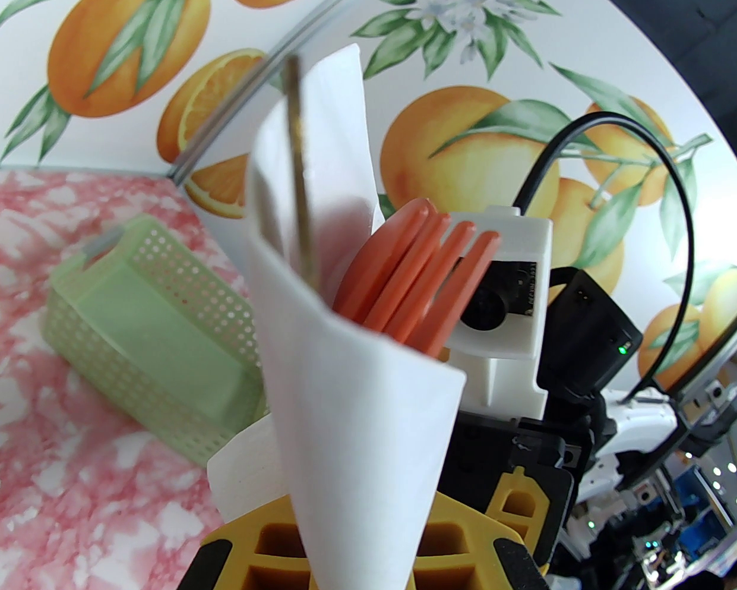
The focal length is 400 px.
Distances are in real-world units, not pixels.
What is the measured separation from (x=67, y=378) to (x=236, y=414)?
22.0cm

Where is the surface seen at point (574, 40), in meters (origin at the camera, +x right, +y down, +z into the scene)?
(0.384, -0.469, 0.542)

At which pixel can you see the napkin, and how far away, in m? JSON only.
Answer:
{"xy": [358, 406], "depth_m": 0.037}

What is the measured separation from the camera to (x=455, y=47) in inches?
23.76

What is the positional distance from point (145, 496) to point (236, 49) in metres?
0.69

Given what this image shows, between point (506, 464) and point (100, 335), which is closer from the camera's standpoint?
point (506, 464)

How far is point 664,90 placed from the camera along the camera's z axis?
509 millimetres

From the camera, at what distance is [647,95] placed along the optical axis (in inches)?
20.61

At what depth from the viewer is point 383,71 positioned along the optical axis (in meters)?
0.64

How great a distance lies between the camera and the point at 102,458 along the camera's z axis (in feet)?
0.91

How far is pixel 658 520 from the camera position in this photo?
2.12 meters

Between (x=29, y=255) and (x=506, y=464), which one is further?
(x=29, y=255)

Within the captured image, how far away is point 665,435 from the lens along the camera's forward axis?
0.32 meters

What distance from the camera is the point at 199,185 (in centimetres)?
76.7

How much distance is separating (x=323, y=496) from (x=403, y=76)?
0.73 metres

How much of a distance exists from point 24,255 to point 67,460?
24.4 cm

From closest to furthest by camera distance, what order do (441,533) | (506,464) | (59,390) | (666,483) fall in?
1. (441,533)
2. (506,464)
3. (59,390)
4. (666,483)

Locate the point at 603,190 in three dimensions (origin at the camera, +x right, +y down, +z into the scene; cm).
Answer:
(40.7, -18.1, 58.6)
